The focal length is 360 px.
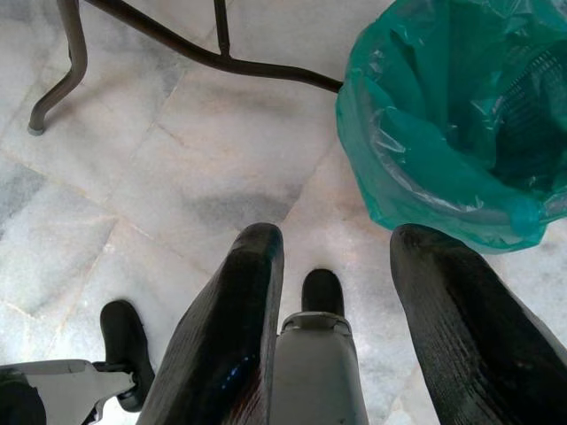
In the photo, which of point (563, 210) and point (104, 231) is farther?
point (104, 231)

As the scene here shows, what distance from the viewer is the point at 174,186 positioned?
676 mm

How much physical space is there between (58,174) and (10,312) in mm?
278

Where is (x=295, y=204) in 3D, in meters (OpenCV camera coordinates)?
(0.021, -0.009, 0.650)

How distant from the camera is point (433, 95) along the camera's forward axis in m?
0.43

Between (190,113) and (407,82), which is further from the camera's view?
(190,113)

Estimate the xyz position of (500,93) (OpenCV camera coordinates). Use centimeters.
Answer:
(29.6, -15.9, 48.6)

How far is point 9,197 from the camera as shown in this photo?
0.71m

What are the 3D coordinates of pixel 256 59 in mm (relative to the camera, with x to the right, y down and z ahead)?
(-53, -289, 689)

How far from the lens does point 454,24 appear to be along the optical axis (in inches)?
15.63

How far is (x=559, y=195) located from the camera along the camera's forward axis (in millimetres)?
347

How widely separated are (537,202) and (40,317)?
80.6cm

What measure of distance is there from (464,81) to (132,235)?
1.979 feet

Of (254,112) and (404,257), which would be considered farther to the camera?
(254,112)

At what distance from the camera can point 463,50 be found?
0.42m

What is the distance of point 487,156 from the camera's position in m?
0.56

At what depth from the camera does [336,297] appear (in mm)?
597

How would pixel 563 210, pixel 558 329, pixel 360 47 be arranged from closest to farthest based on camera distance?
pixel 563 210
pixel 360 47
pixel 558 329

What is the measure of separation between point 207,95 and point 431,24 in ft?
1.42

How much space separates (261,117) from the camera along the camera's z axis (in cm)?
67.6

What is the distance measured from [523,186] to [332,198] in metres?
0.30

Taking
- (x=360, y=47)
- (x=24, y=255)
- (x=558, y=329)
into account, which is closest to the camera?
(x=360, y=47)

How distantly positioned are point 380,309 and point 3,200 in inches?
29.78
